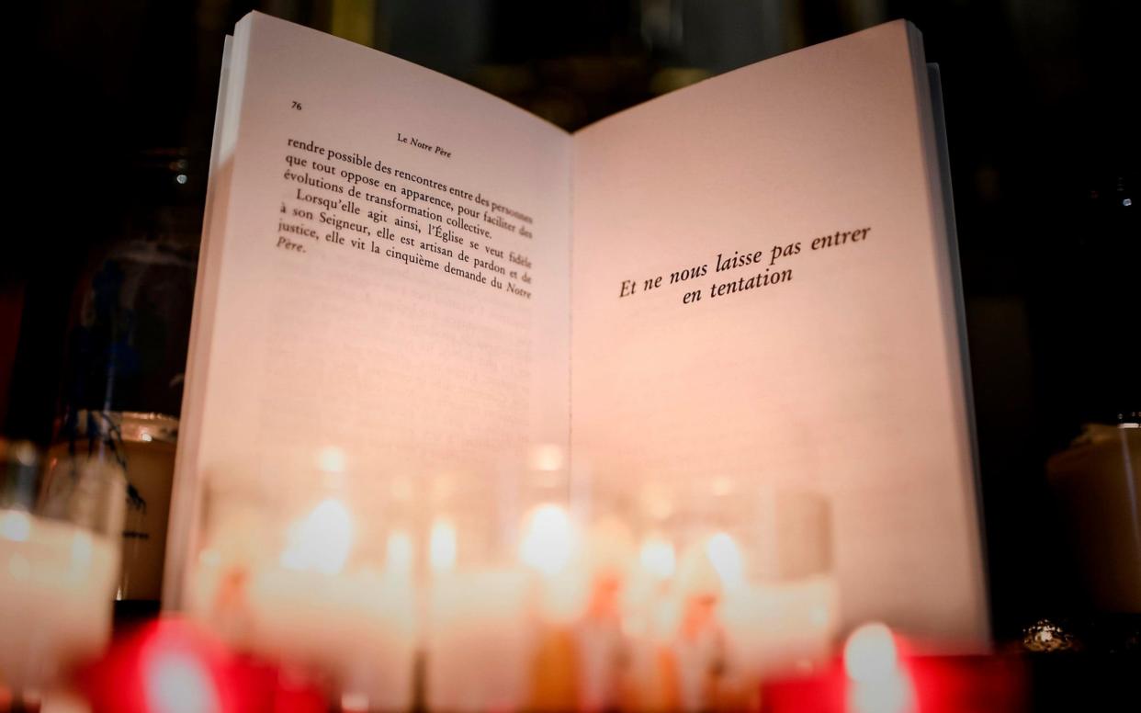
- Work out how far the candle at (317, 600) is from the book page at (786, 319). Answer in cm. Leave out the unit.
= 16.8
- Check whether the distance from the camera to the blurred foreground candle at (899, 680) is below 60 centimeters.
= Yes
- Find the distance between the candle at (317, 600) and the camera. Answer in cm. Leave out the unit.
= 36.1
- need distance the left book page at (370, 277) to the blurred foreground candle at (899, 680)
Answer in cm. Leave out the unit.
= 19.4
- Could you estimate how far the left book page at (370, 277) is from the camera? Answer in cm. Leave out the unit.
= 45.6
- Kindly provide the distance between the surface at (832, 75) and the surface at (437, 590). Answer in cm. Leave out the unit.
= 20.7
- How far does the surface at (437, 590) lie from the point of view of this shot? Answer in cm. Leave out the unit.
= 36.5
